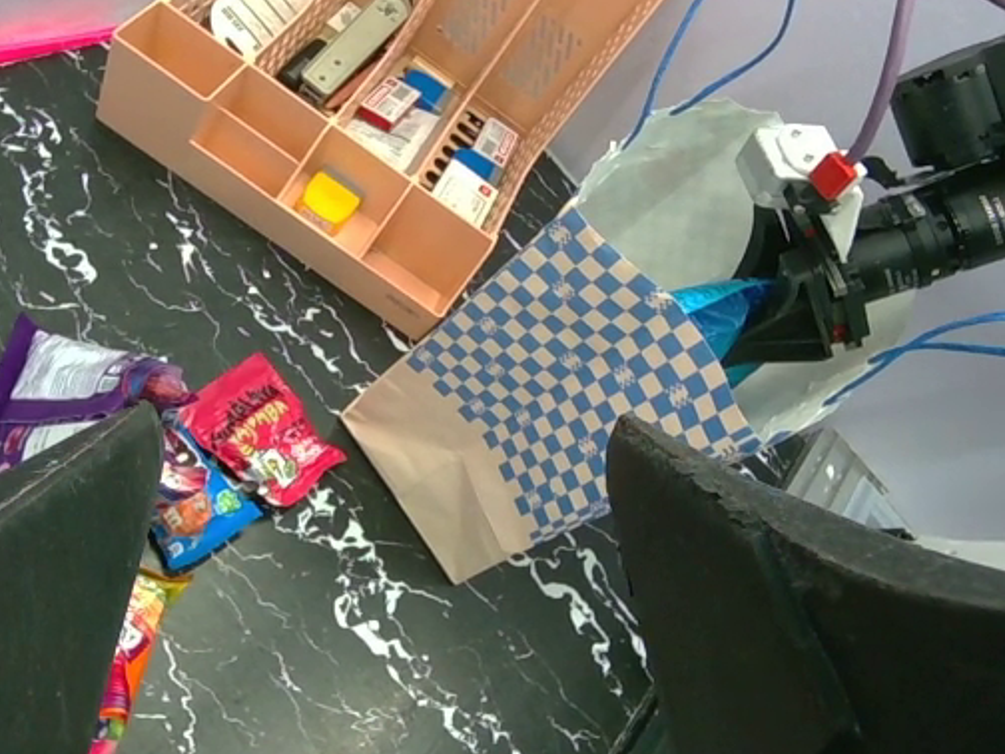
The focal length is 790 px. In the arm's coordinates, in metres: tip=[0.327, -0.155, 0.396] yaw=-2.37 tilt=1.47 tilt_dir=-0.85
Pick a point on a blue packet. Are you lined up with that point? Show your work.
Blue packet: at (188, 523)
Where the gripper would land if lowered straight down: (74, 701)
Gap right in the picture ≈ 0.043 m
Gap up in the picture ≈ 0.103 m
Picture right, in the arm's axes = (cos(yaw), sin(yaw)) = (cos(-2.37), sin(-2.37)) = (-0.717, -0.697)
Picture up, in the arm's axes = (-sin(yaw), cos(yaw)) = (0.697, -0.717)
Move = gap right × picture right + gap up × picture up = 0.043 × (-0.717, -0.697) + 0.103 × (0.697, -0.717) = (0.041, -0.104) m
New position = tip + move = (0.327, -0.155) + (0.041, -0.104) = (0.368, -0.259) m
Length of the move = √(0.041² + (-0.104)²) = 0.112 m
Lined up (within 0.02 m)? 0.112 ≥ 0.02, so no
